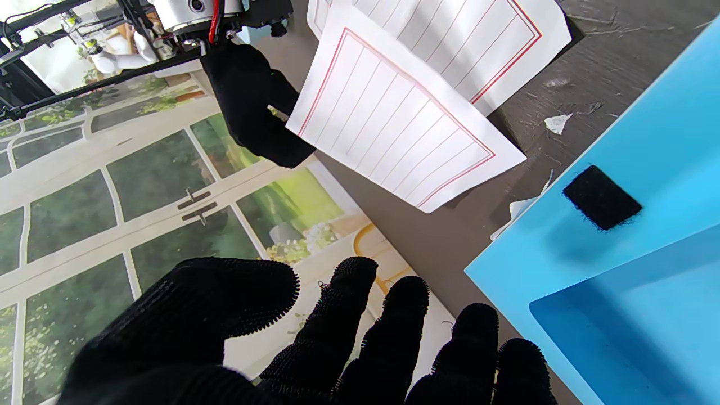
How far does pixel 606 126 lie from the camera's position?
16.8 centimetres

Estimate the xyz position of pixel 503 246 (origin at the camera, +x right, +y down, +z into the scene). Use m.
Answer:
(0.103, 0.021, 0.209)

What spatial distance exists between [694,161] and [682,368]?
19.6 cm

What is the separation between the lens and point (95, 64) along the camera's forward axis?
6.501 feet

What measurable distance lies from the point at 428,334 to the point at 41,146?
0.996m

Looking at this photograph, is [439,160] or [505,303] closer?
[505,303]

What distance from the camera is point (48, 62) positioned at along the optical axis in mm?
2113

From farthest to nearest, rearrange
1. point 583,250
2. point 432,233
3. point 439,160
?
1. point 432,233
2. point 439,160
3. point 583,250

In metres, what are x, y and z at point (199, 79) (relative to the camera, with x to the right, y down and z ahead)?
(-0.464, -0.414, 0.933)

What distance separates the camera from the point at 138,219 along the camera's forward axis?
607mm

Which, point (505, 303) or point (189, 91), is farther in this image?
point (189, 91)

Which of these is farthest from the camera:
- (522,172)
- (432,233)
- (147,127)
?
(147,127)

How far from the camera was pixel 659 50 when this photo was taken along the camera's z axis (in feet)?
0.434

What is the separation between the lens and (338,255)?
0.562 m

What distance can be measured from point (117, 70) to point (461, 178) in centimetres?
255.0

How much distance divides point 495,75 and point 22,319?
729mm

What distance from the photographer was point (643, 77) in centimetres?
14.2

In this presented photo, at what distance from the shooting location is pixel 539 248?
0.179 m

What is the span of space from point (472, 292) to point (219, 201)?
0.502 meters

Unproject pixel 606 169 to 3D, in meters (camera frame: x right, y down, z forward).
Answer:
(0.104, -0.019, 0.124)

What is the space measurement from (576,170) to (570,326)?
6.17 inches

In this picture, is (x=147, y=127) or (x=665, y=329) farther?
(x=147, y=127)

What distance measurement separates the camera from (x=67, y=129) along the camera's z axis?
78.8cm
